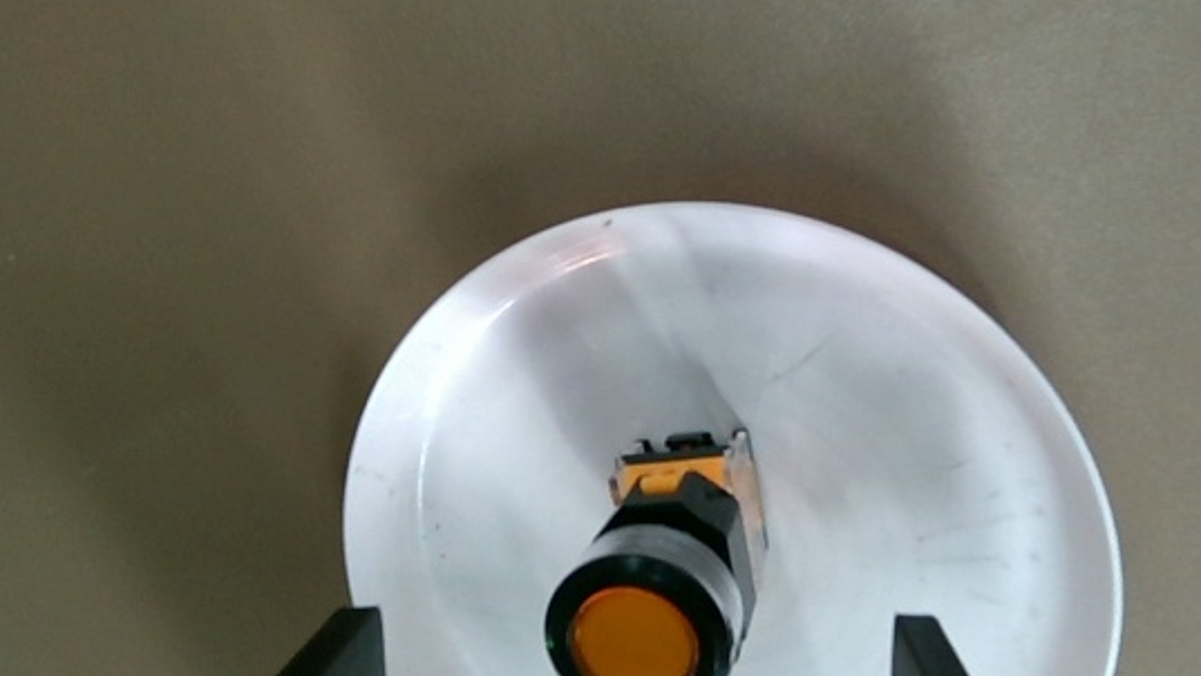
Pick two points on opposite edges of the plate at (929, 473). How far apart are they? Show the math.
Actual size ≈ 18.3 cm
Edge pixels: (345, 528), (1112, 528)
Size in pixels = 1112 − 345 = 767 px
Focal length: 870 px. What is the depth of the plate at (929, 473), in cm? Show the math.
Distance from the camera = focal length × actual size ÷ size in pixels = 870 × 18.3 ÷ 767 = 20.8 cm
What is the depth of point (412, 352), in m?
0.207
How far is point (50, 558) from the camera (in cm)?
26.4
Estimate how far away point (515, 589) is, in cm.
23.3
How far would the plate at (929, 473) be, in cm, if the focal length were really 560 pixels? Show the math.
Distance from the camera = focal length × actual size ÷ size in pixels = 560 × 18.3 ÷ 767 = 13.4 cm
